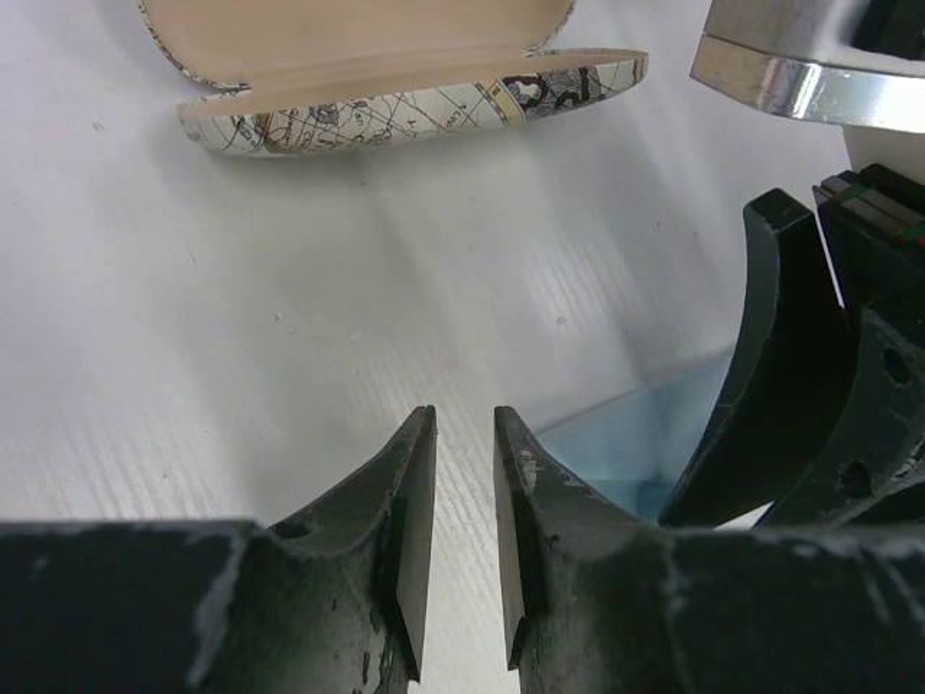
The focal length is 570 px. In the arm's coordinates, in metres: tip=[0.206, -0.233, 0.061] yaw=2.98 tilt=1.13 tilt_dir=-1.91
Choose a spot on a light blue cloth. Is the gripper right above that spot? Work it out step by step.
Light blue cloth: at (630, 447)
Going straight down, the gripper lands at: (413, 430)
Offset right in the image ≈ 0.089 m
Offset up in the image ≈ -0.005 m
Image right, in the arm's axes = (cos(yaw), sin(yaw)) = (cos(2.98), sin(2.98)) = (-0.987, 0.161)
Image up, in the arm's axes = (-sin(yaw), cos(yaw)) = (-0.161, -0.987)
Move = offset right * image right + offset up * image up = 0.089 * (-0.987, 0.161) + (-0.005) * (-0.161, -0.987) = (-0.087, 0.019) m
Target = tip + move = (0.206, -0.233) + (-0.087, 0.019) = (0.119, -0.214) m
Distance to move = sqrt((-0.087)^2 + 0.019^2) = 0.089 m
Lined up (within 0.02 m)? 0.089 >= 0.02, so no
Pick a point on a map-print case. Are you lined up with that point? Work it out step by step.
Map-print case: at (315, 75)
Going straight down, the gripper lands at: (413, 430)
Offset right in the image ≈ -0.040 m
Offset up in the image ≈ 0.121 m
Image right, in the arm's axes = (cos(yaw), sin(yaw)) = (cos(2.98), sin(2.98)) = (-0.987, 0.161)
Image up, in the arm's axes = (-sin(yaw), cos(yaw)) = (-0.161, -0.987)
Move = offset right * image right + offset up * image up = -0.040 * (-0.987, 0.161) + 0.121 * (-0.161, -0.987) = (0.020, -0.126) m
Target = tip + move = (0.206, -0.233) + (0.020, -0.126) = (0.226, -0.359) m
Distance to move = sqrt(0.020^2 + (-0.126)^2) = 0.128 m
Lined up (within 0.02 m)? 0.128 >= 0.02, so no
